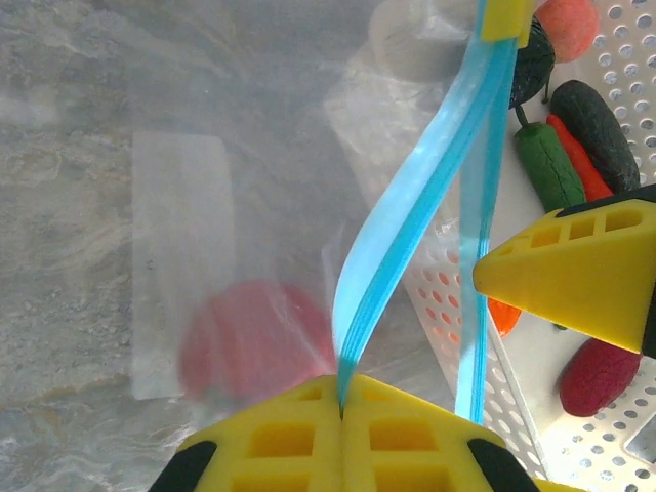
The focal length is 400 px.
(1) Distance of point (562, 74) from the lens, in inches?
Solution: Somewhere near 12.6 in.
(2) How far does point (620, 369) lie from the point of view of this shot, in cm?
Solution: Depth: 31.2 cm.
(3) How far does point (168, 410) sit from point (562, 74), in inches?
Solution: approx 14.6 in
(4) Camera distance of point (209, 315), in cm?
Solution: Looks like 22.1 cm.
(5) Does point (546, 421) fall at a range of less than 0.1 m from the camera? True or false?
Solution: false
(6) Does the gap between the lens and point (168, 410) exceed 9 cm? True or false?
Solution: true
